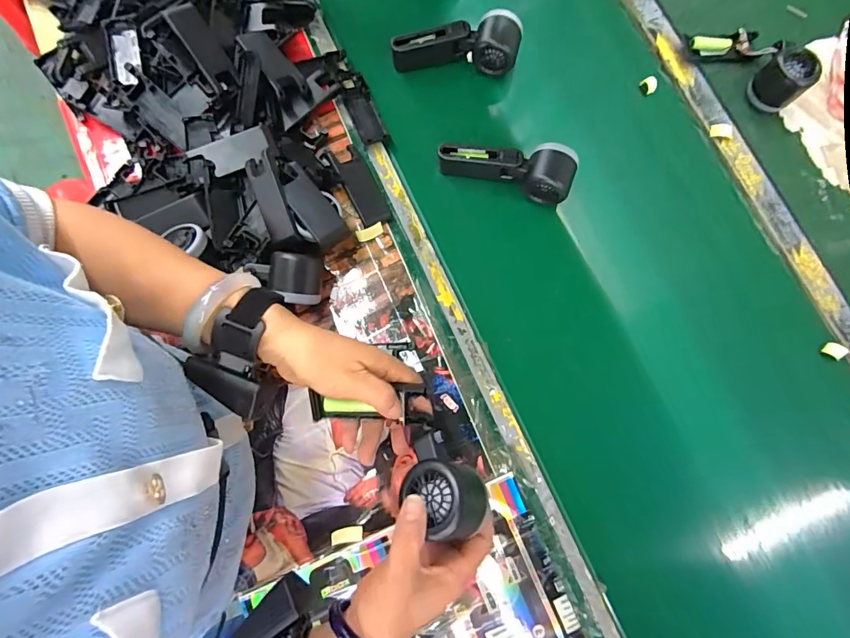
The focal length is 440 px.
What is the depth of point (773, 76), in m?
0.542
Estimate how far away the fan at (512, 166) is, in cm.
54.7
